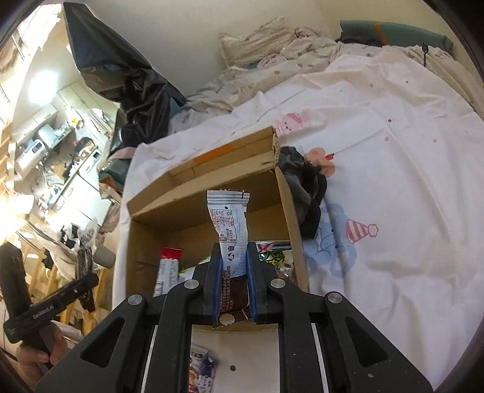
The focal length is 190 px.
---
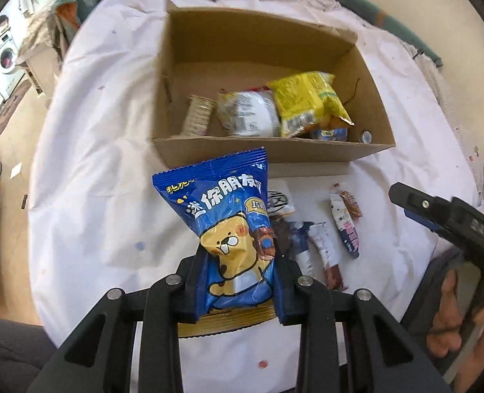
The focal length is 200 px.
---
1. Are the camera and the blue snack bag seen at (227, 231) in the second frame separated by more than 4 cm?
yep
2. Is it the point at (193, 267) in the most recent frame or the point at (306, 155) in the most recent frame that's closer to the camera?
That would be the point at (193, 267) in the most recent frame.
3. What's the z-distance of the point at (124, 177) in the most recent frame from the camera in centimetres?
Roughly 21.3 cm.
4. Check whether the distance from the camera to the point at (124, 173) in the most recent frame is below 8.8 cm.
nope
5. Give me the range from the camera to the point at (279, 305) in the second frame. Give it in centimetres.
6.9 cm.
